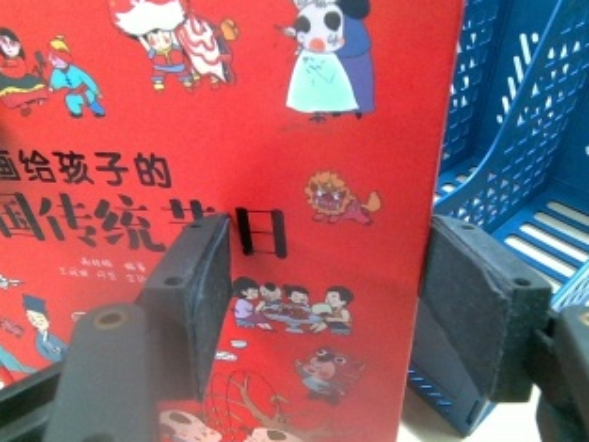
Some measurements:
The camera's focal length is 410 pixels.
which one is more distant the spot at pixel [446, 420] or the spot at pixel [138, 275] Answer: the spot at pixel [446, 420]
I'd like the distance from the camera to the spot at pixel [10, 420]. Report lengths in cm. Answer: 6.2cm
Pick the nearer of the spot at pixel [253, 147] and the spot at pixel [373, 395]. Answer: the spot at pixel [253, 147]
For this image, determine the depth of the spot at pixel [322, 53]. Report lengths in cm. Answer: 9.1cm
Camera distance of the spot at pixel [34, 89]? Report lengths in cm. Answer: 10.7cm
